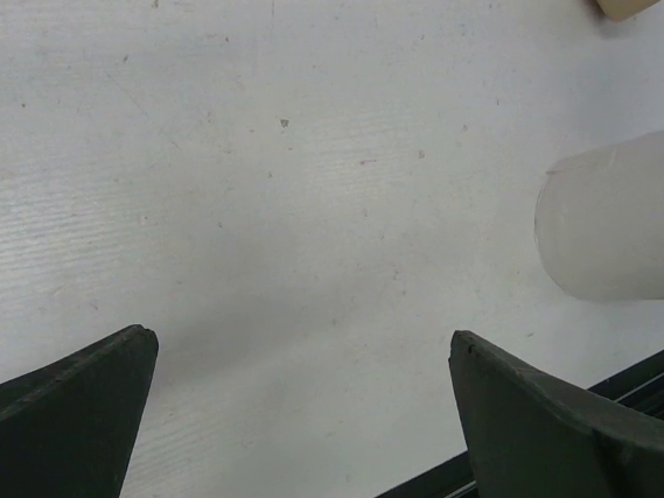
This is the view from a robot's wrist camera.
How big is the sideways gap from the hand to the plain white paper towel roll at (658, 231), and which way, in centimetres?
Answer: Approximately 19.9 centimetres right.
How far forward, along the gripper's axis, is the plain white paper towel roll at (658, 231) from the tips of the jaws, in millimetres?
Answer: 124 millimetres along the approach axis.
